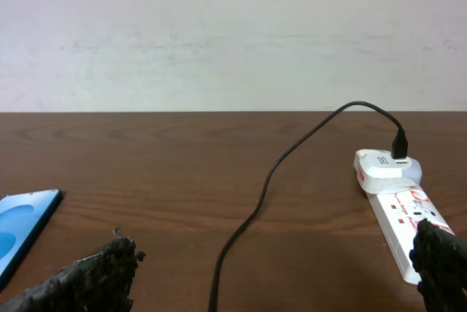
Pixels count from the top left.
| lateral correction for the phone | left 30.0 centimeters |
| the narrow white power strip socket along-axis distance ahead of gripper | 19.0 centimeters |
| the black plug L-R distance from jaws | right 15.9 centimeters |
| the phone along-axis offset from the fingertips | 20.6 centimeters |
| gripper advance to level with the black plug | 23.4 centimeters |
